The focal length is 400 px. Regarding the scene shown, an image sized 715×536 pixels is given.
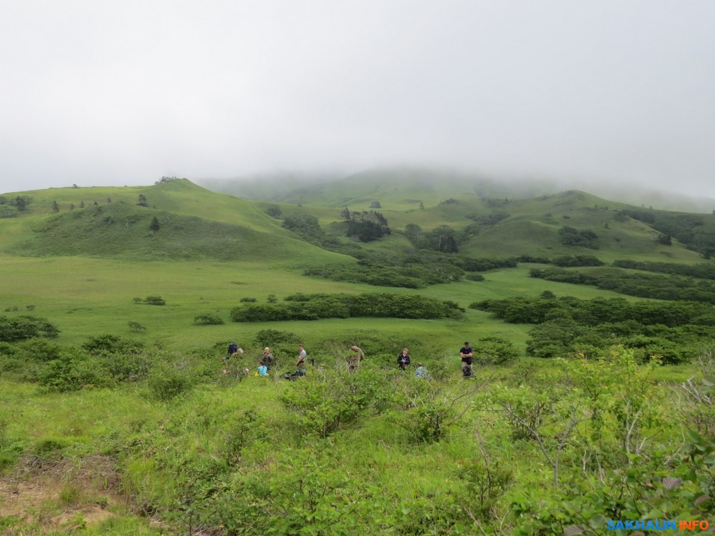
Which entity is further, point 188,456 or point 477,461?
point 188,456

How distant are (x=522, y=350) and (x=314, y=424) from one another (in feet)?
80.3

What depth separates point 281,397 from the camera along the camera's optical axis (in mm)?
9469

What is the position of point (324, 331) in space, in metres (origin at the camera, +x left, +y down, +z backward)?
(2.89, 5.55, -35.41)

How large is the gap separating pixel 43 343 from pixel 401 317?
30734 millimetres

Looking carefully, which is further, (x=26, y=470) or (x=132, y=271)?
(x=132, y=271)

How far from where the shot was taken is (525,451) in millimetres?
7160

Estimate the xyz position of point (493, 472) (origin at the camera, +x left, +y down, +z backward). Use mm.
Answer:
(-1645, 2483, -4910)

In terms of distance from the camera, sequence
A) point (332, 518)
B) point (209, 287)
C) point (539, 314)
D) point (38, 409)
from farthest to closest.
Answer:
1. point (209, 287)
2. point (539, 314)
3. point (38, 409)
4. point (332, 518)

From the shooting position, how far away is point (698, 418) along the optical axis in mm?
5488

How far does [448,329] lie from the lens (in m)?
37.9

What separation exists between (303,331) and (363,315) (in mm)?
10288

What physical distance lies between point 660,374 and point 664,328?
21461 mm

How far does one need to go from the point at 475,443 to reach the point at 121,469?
6.45 meters

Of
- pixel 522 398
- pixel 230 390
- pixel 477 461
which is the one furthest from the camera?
pixel 230 390

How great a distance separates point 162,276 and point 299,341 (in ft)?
134

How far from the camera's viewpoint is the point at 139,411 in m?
11.1

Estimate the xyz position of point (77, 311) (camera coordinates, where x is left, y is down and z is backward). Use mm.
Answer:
(26498, 4139, -38250)

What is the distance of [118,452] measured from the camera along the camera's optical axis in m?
8.11

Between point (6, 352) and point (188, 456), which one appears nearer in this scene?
point (188, 456)

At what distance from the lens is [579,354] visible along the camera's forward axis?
412 inches

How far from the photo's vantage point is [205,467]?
6703 millimetres

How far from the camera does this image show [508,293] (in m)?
65.1
